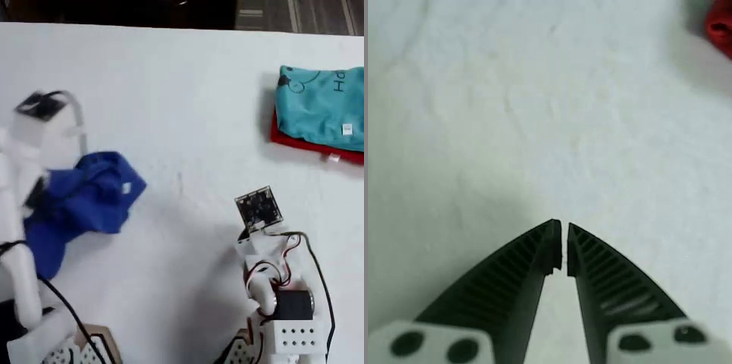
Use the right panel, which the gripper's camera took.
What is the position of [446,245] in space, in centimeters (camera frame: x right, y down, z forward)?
(-4.2, 2.6, 14.6)

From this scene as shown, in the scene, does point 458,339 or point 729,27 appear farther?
point 729,27

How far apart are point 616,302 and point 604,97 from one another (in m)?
0.116

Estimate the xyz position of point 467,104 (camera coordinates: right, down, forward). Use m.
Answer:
(-0.038, -0.036, 0.163)

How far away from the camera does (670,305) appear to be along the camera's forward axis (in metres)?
0.085

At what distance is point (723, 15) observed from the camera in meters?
0.177

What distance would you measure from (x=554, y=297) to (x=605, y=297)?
0.199 feet

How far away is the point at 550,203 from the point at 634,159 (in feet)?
0.160

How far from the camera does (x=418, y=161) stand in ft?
0.501

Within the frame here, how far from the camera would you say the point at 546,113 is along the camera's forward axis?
0.168m

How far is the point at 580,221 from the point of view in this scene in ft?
0.513

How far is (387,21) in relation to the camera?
6.60 inches

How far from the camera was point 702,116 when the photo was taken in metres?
0.182

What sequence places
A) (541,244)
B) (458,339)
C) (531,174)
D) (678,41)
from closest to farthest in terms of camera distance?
(458,339), (541,244), (531,174), (678,41)

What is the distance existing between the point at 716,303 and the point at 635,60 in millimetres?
132

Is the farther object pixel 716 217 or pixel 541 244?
pixel 716 217

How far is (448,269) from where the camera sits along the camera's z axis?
0.470ft

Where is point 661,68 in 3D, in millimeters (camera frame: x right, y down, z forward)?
(62, -63, 186)

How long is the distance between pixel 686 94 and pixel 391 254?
163 millimetres

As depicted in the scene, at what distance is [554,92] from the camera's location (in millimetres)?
171

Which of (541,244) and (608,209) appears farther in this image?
(608,209)

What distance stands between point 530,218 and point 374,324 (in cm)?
7.1

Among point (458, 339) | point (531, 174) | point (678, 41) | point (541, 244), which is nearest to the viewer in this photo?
point (458, 339)
